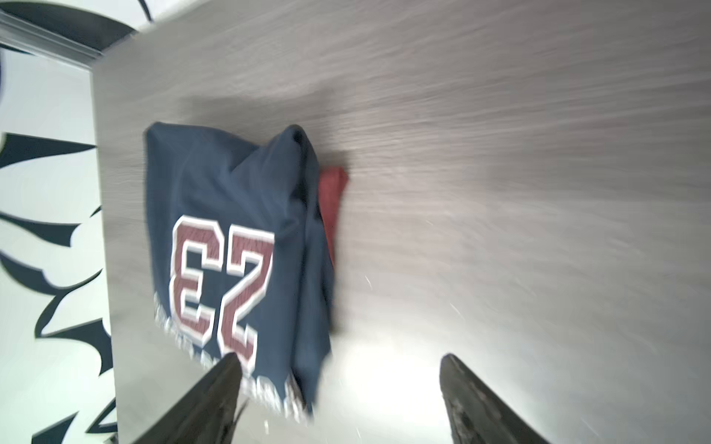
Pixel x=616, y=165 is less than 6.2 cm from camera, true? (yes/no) No.
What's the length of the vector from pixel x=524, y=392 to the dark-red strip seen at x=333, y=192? 18.2 cm.
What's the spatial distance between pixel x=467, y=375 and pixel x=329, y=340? 15.3 cm.
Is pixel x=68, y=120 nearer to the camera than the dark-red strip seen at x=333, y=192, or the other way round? The dark-red strip seen at x=333, y=192.
